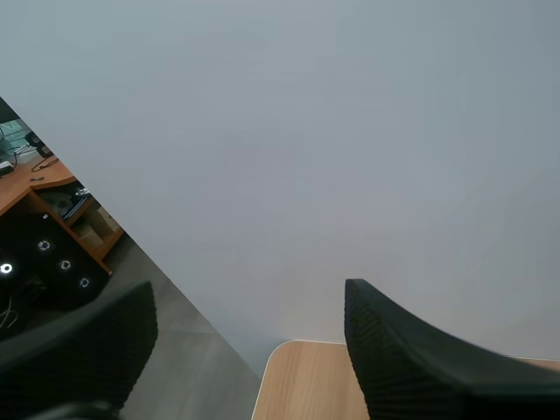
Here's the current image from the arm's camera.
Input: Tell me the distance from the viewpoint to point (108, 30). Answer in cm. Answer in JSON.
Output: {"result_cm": 27.9}
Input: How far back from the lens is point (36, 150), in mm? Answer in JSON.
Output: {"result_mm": 2157}
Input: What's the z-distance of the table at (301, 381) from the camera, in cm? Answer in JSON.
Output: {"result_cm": 55.1}
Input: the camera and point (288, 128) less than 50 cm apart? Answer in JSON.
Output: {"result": true}
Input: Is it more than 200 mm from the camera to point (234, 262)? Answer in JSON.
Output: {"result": true}
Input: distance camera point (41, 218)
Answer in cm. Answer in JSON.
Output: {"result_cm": 190.7}
